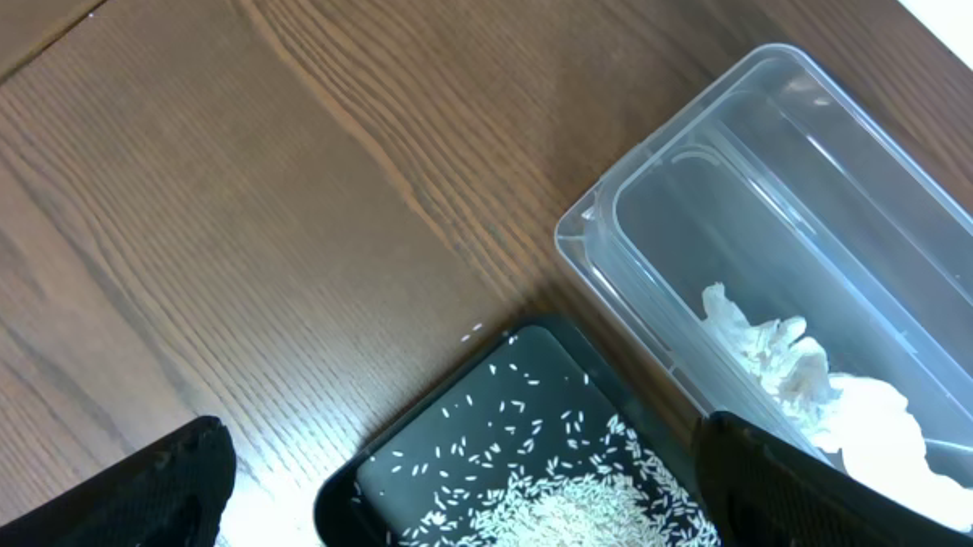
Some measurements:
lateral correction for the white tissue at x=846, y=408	Right
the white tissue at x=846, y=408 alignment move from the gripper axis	Right: 22.2 centimetres, then down: 13.6 centimetres
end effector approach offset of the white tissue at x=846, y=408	15.9 centimetres
